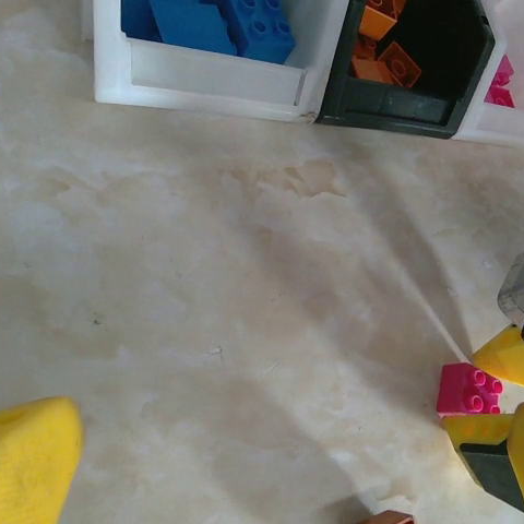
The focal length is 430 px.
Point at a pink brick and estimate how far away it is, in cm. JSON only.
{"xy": [468, 389], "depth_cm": 26.0}
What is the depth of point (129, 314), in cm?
20.0
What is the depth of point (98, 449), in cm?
17.9
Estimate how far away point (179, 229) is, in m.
0.224
